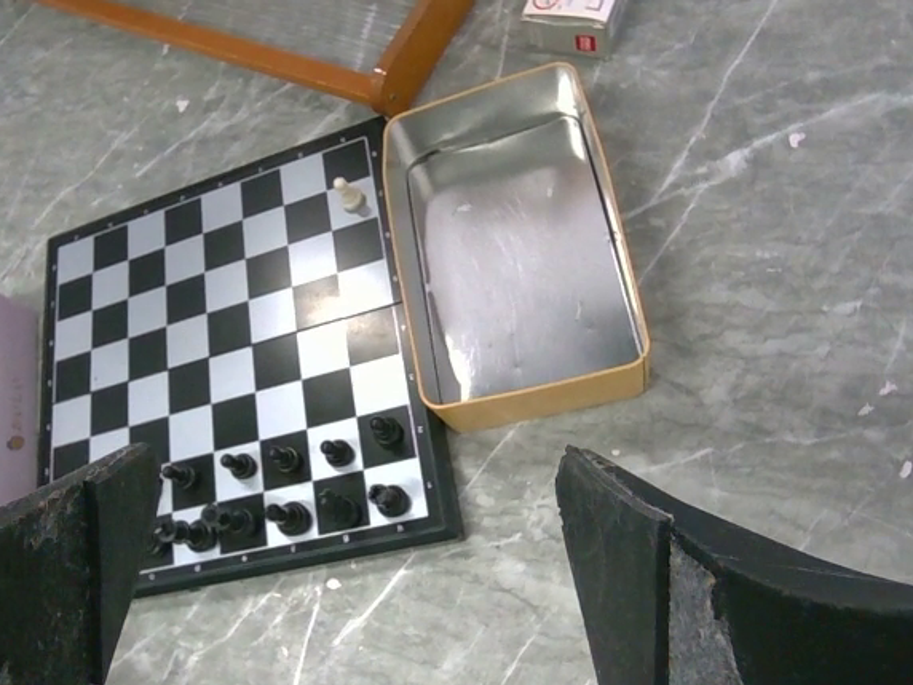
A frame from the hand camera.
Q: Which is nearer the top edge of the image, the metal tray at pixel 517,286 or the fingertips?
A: the metal tray at pixel 517,286
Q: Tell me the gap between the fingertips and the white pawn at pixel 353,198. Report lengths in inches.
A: 13 in
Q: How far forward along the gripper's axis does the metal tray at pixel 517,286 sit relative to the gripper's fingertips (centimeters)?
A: 22 cm
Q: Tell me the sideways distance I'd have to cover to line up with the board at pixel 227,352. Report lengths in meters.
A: left 0.10 m
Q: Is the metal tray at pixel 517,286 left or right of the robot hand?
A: right
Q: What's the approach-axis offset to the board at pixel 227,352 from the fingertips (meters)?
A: 0.22 m
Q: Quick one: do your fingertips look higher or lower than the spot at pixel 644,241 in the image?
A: lower
